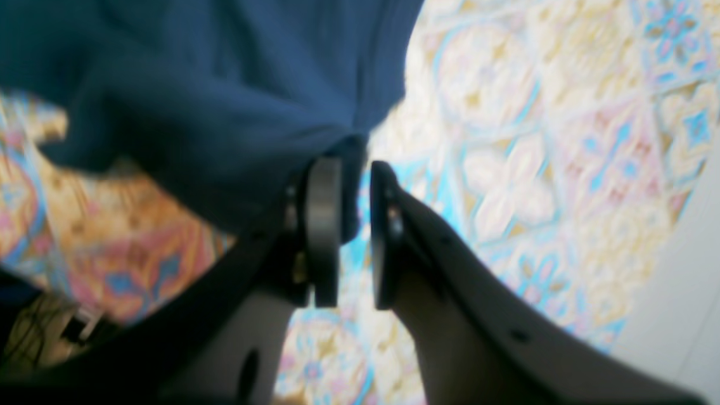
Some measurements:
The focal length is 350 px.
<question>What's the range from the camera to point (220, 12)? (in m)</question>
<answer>Somewhere near 0.229 m.</answer>
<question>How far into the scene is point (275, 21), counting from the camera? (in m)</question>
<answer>0.231 m from the camera.</answer>
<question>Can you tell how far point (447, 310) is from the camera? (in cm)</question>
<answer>Approximately 6.9 cm.</answer>
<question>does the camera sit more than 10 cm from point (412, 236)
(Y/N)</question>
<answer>N.</answer>
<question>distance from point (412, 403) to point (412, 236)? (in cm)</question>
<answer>~22.8 cm</answer>
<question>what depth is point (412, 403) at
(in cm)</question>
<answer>Close to 26.2 cm.</answer>
